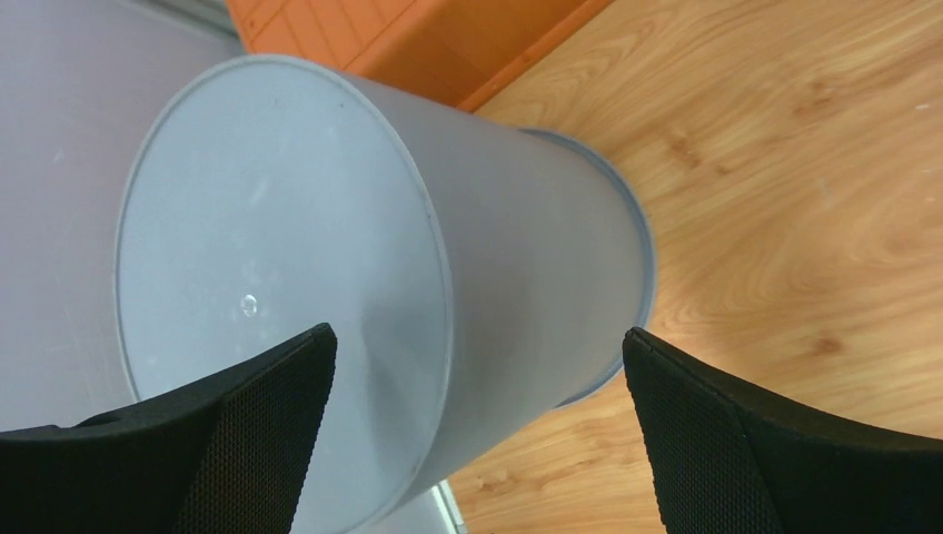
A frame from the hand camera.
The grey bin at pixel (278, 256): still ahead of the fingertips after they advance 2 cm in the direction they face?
yep
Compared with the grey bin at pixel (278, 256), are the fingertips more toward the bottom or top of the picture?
The fingertips are closer to the bottom edge than the grey bin at pixel (278, 256).
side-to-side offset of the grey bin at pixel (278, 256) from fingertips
Probably 8 cm to the left.
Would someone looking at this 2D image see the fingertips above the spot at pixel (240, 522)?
Yep.
